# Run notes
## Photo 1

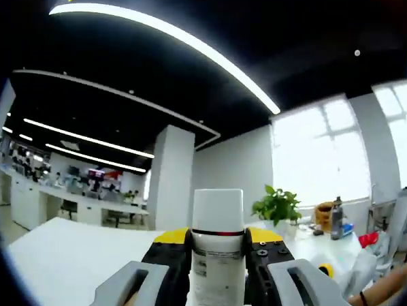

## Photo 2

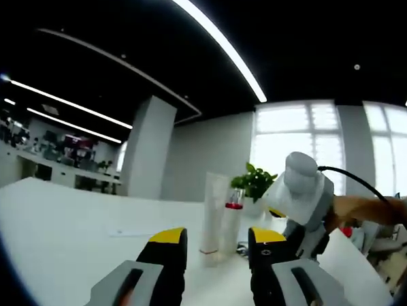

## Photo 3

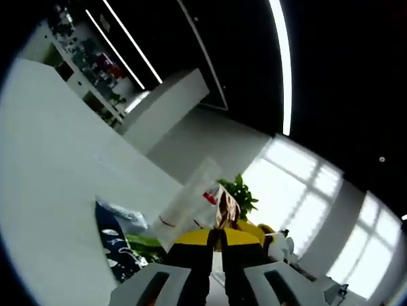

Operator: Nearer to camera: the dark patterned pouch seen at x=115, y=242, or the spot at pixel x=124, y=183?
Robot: the dark patterned pouch seen at x=115, y=242
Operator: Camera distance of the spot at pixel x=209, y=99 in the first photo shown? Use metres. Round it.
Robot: 2.6 m
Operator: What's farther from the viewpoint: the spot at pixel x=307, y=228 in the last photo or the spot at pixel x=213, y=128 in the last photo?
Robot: the spot at pixel x=213, y=128 in the last photo
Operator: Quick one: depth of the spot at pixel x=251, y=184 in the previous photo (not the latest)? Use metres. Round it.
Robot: 0.9 m
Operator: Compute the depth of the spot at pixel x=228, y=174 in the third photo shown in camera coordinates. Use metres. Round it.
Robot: 2.6 m
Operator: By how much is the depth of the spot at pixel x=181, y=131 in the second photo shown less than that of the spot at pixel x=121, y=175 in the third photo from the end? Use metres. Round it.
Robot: 0.7 m
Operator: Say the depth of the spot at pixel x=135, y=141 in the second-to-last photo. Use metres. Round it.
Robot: 2.6 m
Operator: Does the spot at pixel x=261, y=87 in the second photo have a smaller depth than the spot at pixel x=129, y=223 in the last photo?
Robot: no
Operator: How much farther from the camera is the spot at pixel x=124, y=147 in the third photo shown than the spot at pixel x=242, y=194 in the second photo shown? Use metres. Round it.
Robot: 0.3 m
